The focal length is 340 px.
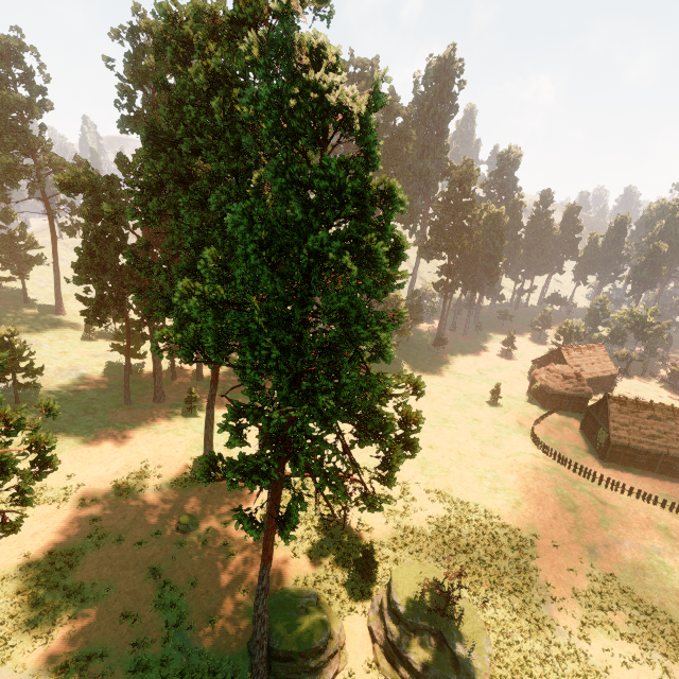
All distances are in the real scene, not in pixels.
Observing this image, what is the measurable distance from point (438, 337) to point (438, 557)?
4757cm

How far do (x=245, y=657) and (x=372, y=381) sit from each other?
20.1m

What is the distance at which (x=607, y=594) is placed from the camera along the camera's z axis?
2581 centimetres

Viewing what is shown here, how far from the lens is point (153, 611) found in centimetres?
2138

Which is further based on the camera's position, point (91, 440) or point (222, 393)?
point (222, 393)

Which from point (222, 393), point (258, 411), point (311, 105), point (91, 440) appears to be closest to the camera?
point (311, 105)

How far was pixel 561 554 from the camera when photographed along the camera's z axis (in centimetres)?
2898

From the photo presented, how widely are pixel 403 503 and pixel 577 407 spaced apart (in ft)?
130

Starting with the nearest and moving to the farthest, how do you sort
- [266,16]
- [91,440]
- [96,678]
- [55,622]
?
1. [266,16]
2. [96,678]
3. [55,622]
4. [91,440]

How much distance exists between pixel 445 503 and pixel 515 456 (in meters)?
13.3

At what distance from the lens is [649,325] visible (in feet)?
251

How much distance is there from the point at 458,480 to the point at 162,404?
37265mm

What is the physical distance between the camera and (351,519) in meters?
30.5

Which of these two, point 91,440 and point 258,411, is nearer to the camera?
point 258,411

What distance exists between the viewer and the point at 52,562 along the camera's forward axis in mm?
22922

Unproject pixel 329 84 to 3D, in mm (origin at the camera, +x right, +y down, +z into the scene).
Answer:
(-301, -7610, 10125)

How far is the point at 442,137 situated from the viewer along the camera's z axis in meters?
79.9

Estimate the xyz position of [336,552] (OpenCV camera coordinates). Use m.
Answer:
(-0.21, 17.02, 27.17)

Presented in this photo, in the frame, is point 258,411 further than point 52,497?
No

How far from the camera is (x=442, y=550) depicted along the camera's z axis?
28.4 metres

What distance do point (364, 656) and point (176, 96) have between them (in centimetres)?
3609

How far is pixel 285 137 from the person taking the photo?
1066 cm

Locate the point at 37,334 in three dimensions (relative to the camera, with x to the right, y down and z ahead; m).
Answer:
(-47.59, -0.75, 53.53)
